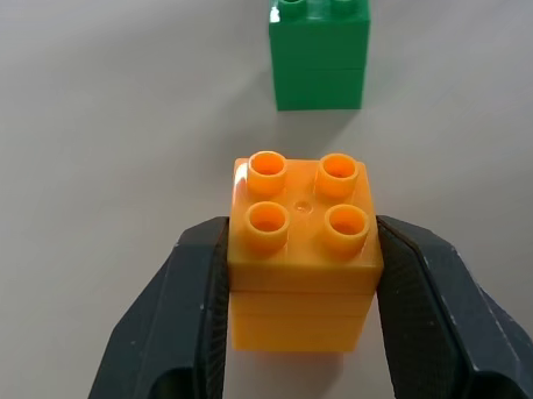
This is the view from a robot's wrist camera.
Q1. The orange cube @ (304, 249) or the green cube @ (319, 33), which one's closer?
A1. The orange cube.

Q2. Do you know how wide the orange cube @ (304, 249) is? Report lengths in mm. Roughly is fine.
A2. 30 mm.

Q3. Can you estimate how long the orange cube @ (304, 249) is? Report lengths in mm. Roughly is fine.
A3. 47 mm.

